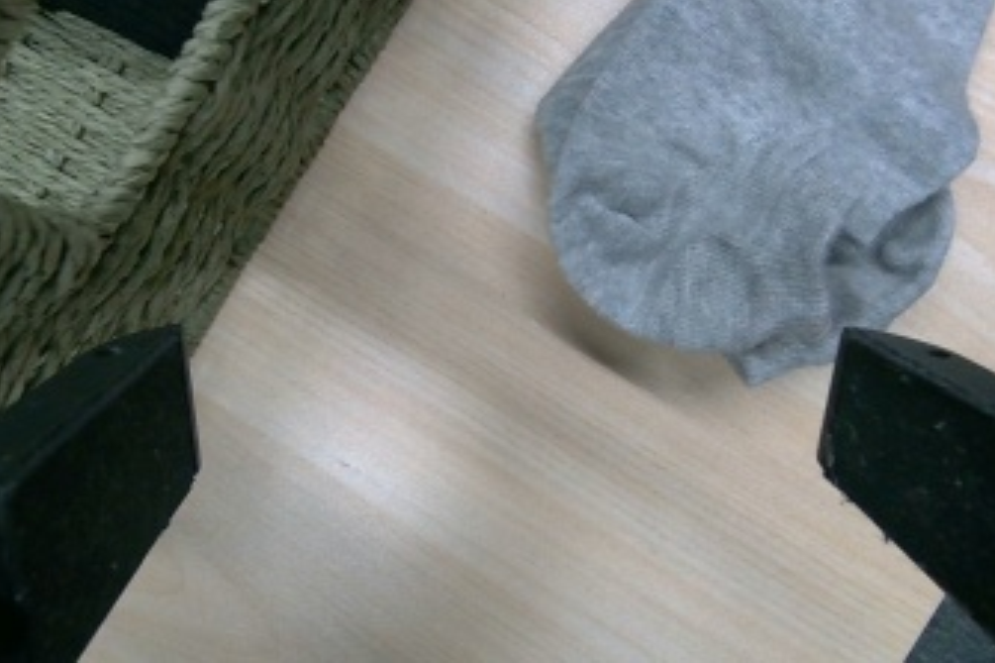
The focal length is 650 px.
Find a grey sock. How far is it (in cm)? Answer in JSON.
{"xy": [758, 129], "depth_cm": 14.2}
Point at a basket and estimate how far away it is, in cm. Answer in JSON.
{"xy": [60, 167], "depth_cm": 17.2}
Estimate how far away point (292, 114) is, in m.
0.145
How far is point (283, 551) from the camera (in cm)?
17.2
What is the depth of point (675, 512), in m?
0.166
